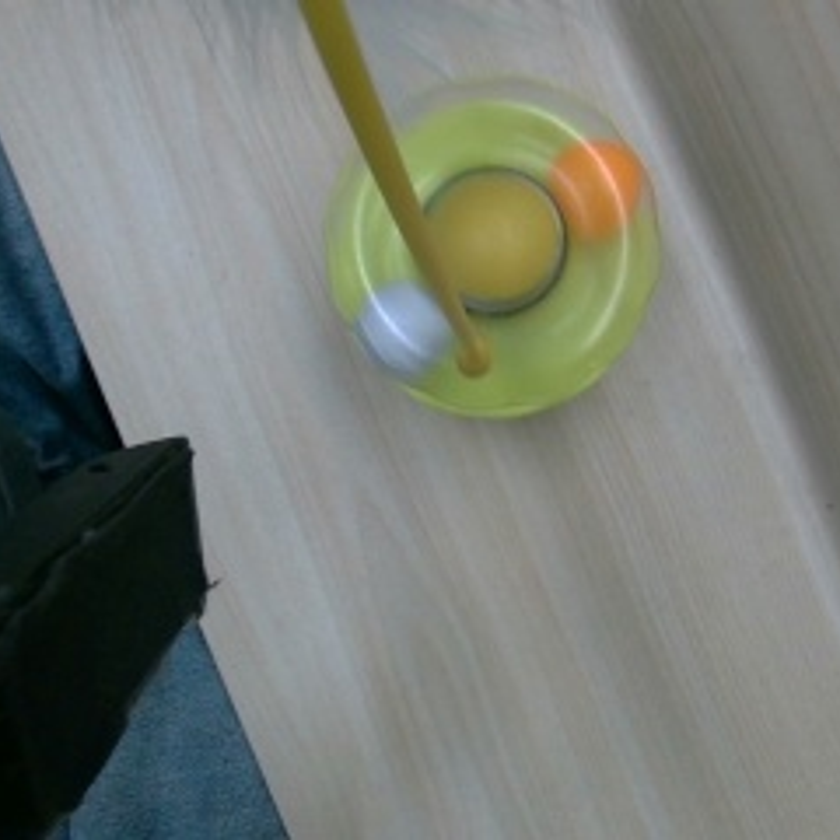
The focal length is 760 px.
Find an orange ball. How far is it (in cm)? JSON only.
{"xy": [596, 183], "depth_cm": 17.9}
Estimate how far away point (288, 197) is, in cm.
24.3
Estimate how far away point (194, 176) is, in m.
0.243
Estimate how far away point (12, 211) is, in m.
0.269
